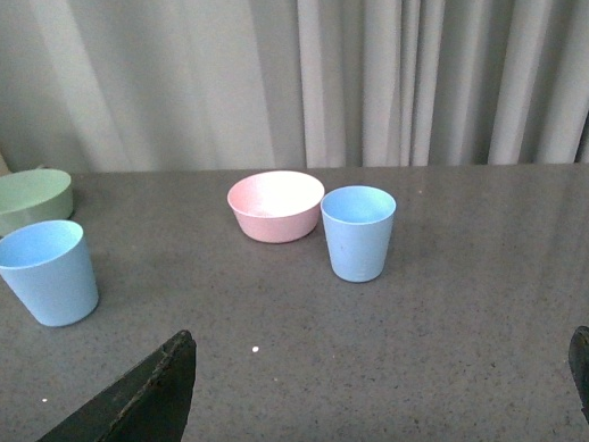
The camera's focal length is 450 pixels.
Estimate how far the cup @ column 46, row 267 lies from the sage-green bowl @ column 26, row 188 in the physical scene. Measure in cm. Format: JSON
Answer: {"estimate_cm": 31.7}
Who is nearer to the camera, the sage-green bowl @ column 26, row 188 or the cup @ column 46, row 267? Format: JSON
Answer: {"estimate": "cup"}
